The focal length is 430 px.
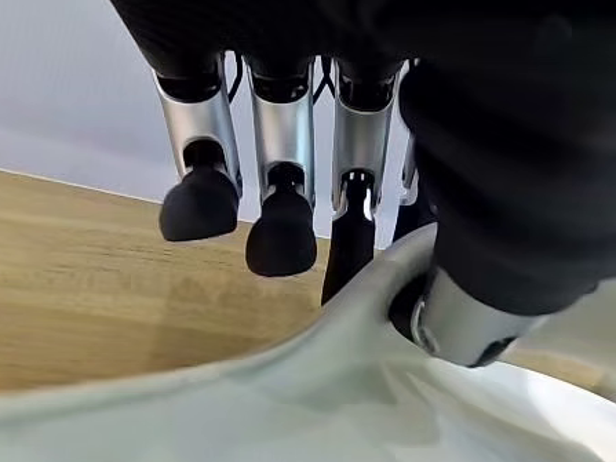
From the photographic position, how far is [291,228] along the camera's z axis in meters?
0.14

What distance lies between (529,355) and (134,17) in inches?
6.66

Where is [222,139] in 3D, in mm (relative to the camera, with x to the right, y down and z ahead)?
(-26, -27, 134)

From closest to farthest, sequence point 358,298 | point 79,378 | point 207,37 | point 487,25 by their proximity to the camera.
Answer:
point 487,25, point 207,37, point 358,298, point 79,378

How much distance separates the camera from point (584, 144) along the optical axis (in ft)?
0.18

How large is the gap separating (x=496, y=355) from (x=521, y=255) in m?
0.05

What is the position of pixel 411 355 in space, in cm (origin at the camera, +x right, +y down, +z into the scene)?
(3.8, 4.6, 15.6)

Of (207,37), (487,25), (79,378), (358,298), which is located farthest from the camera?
(79,378)

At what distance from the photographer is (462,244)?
0.08 m

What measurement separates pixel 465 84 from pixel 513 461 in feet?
0.50

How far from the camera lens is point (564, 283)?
7.5 centimetres

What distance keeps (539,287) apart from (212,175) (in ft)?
0.31

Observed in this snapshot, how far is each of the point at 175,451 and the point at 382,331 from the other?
0.260 ft

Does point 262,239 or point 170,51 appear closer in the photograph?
point 170,51

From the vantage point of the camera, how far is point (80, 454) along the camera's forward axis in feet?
0.44

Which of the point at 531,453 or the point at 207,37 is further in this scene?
the point at 531,453

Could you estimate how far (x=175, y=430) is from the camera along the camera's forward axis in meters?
0.14

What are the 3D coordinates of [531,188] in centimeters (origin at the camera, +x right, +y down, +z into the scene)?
(3.3, -0.6, 6.3)

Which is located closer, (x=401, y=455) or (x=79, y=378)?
(x=401, y=455)

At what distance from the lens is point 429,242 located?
4.82 inches

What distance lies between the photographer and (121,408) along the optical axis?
143mm

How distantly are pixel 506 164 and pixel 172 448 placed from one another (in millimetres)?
133

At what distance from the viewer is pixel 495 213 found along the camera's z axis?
7.0 centimetres
